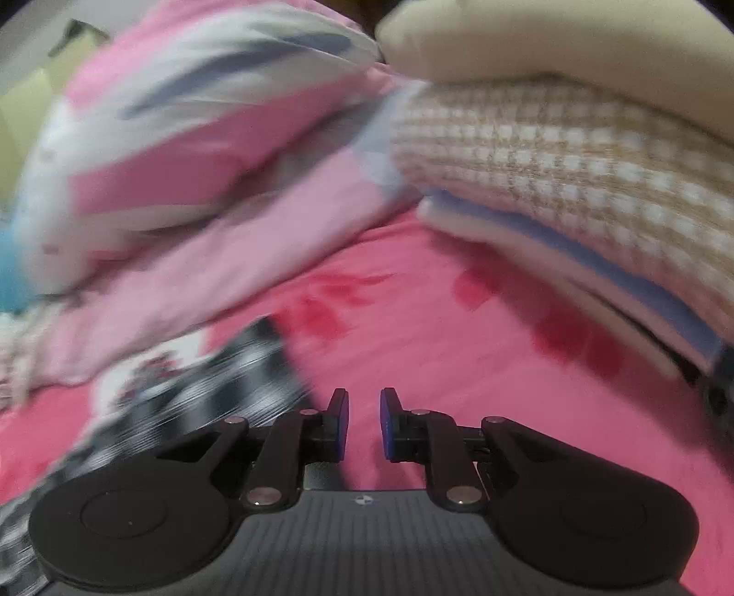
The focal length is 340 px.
### I'd like the distance from the camera to the bedspread at column 437, row 368. (Unit: cm)
19.6 cm.

### Give me the direct distance from the bedspread at column 437, row 368 to the plaid garment at column 230, row 377. (Unit: cm)
15.5 cm.

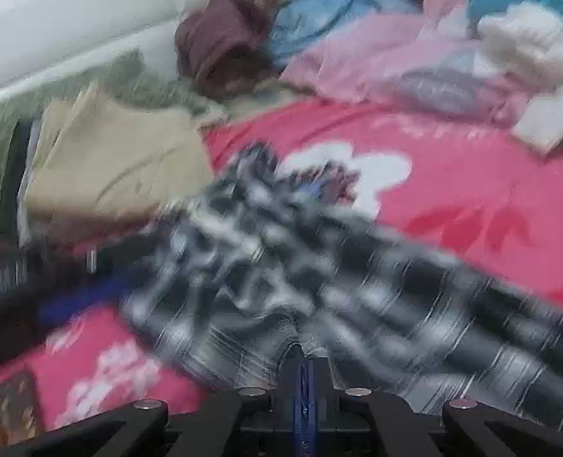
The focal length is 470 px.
### I'd like the distance from the camera to the checked shirt at column 374, row 290. (Unit: cm)
35.5 cm.

### Give me the direct distance from the checked shirt at column 374, row 290 to the pink flowered cover at column 535, row 224. (Unit: cm)
17.1 cm.

